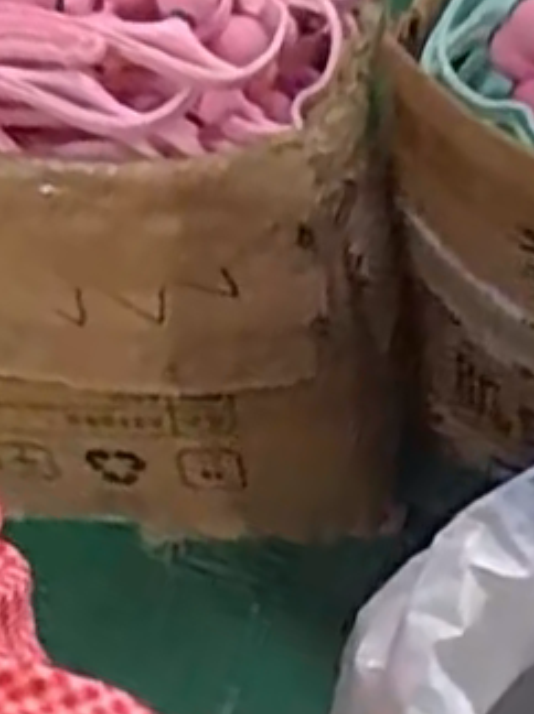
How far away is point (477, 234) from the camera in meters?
0.978

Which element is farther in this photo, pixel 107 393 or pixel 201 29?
pixel 107 393

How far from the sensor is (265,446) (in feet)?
3.668

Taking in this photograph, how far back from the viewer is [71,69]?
89.1 cm

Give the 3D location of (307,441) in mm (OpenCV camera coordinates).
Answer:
(34, 69, 1111)

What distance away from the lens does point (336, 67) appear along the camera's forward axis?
97.7cm

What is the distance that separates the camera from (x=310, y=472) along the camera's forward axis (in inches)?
44.74

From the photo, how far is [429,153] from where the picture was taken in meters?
0.980

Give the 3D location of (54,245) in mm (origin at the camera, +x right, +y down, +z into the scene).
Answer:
(-153, -80, 955)

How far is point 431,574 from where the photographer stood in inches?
24.56

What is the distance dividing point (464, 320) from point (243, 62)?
0.886ft

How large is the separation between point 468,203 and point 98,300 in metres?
0.282

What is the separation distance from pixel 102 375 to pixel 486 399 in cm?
31.9

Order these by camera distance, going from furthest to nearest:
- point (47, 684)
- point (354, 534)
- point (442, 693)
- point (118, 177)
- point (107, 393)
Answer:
point (354, 534) > point (107, 393) > point (118, 177) > point (442, 693) > point (47, 684)

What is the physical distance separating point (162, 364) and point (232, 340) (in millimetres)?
63

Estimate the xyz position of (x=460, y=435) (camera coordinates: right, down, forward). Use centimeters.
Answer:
(17.0, 6.8, 118.8)

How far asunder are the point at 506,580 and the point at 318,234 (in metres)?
0.373

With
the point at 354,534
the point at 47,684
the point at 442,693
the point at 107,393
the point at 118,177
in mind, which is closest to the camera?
the point at 47,684

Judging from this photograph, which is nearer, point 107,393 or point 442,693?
point 442,693

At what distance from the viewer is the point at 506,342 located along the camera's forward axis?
40.24 inches

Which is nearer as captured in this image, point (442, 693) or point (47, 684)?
point (47, 684)

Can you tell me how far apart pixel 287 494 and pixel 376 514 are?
0.094 meters

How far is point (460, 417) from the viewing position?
1.172m
